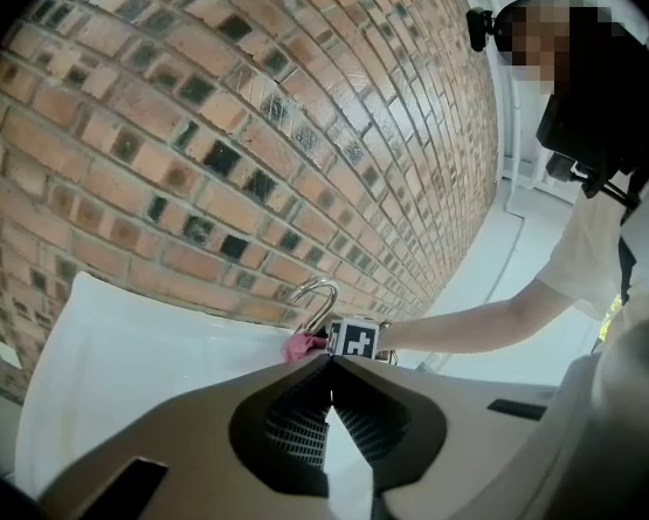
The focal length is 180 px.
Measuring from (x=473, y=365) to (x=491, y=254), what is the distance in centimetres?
96.9

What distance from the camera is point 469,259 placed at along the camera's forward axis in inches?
51.07

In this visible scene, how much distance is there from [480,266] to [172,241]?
1889 millimetres

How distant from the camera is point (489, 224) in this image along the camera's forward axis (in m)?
1.257

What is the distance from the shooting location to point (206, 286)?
319mm

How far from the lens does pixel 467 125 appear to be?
525 millimetres

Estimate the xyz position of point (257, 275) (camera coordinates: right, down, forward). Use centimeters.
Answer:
(-14.6, 3.4, 37.4)

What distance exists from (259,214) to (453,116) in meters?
0.761

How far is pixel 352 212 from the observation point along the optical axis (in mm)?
430

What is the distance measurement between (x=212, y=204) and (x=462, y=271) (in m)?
1.765

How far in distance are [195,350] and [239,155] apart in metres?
0.373

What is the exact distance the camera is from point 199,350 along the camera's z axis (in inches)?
11.66

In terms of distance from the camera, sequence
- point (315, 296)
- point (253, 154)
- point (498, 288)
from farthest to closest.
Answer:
point (498, 288), point (315, 296), point (253, 154)

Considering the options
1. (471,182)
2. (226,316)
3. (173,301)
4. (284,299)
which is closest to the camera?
(173,301)

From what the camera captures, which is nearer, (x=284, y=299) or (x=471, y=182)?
(x=284, y=299)

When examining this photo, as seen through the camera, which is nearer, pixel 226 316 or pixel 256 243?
pixel 256 243

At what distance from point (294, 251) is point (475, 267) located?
1635 mm

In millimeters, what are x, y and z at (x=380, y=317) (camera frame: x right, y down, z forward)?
(286, 298, 848)

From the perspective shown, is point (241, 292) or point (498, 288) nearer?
point (241, 292)

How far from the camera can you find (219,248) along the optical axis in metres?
0.303

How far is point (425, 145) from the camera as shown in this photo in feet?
1.479

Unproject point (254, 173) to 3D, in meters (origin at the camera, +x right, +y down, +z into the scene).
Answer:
(-0.121, -0.147, 0.278)

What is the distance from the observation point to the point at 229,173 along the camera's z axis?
25.7 centimetres
